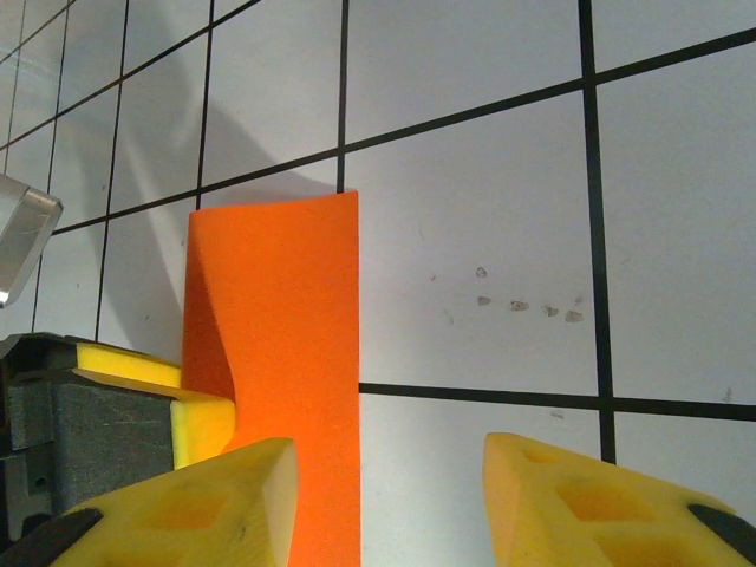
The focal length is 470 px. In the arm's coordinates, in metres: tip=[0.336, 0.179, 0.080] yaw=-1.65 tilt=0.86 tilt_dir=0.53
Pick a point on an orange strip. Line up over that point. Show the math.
Orange strip: at (272, 312)
Going straight down, the gripper lands at: (506, 431)
Offset right in the picture: about -0.102 m
Offset up in the picture: about 0.048 m
Picture right, in the arm's axes = (cos(yaw), sin(yaw)) = (cos(-1.65), sin(-1.65)) = (-0.079, -0.997)
Picture up, in the arm's axes = (-sin(yaw), cos(yaw)) = (0.997, -0.079)
Move = offset right * picture right + offset up * picture up = -0.102 * (-0.079, -0.997) + 0.048 * (0.997, -0.079) = (0.056, 0.098) m
New position = tip + move = (0.336, 0.179) + (0.056, 0.098) = (0.392, 0.277) m
Length of the move = sqrt(0.056^2 + 0.098^2) = 0.113 m
Lined up before moving (within 0.02 m)? 0.113 >= 0.02, so no
